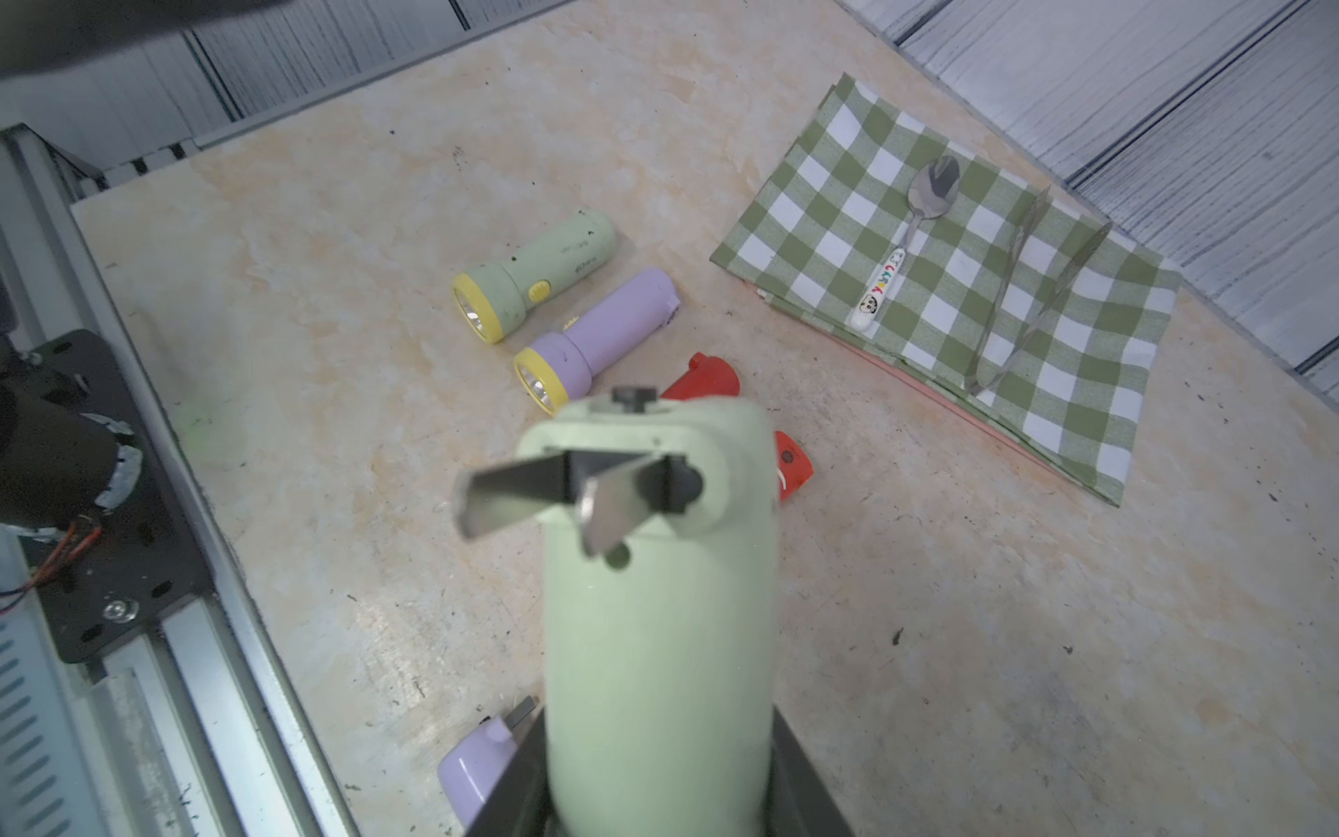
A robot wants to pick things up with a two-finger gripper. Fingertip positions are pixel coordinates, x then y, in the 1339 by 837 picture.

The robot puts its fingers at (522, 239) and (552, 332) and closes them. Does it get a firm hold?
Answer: Yes

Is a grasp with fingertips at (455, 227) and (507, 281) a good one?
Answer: No

